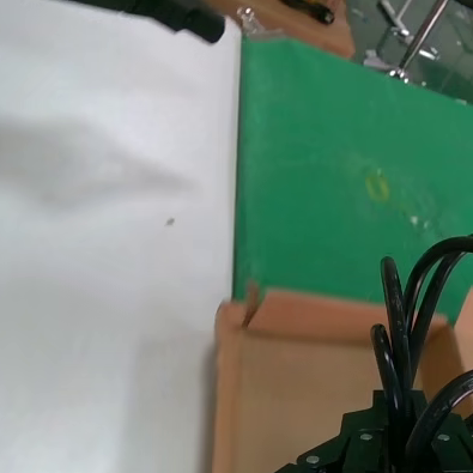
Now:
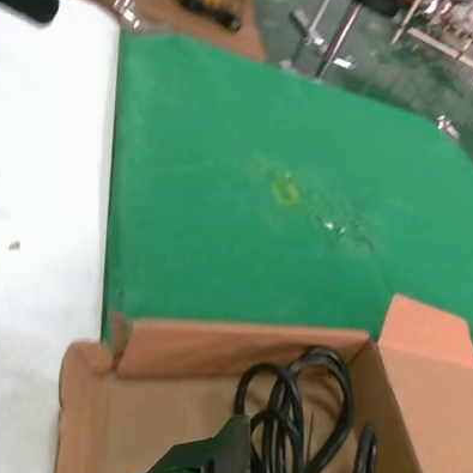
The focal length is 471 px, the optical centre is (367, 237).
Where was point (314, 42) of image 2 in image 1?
[401, 32]
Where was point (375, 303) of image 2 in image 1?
[451, 293]
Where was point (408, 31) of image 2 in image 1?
out of view
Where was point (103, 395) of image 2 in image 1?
[237, 345]
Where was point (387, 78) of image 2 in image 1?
[470, 68]
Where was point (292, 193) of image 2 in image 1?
[383, 189]
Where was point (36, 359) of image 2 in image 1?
[188, 312]
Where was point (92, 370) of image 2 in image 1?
[232, 324]
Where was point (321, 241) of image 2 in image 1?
[407, 234]
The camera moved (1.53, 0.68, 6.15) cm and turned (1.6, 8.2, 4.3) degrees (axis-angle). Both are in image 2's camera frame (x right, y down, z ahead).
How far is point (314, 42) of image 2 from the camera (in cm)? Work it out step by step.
In image 1: (401, 32)
Lens distortion: small
Without the rotation = (401, 32) rotated by (-1.6, -8.2, -4.3) degrees = (319, 48)
Shift in y = 48 - 42 = 6 px, too small to triangulate
Depth ~ 314.7 cm
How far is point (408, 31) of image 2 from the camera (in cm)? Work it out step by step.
In image 1: out of view, so can't triangulate
Depth ~ 456.6 cm
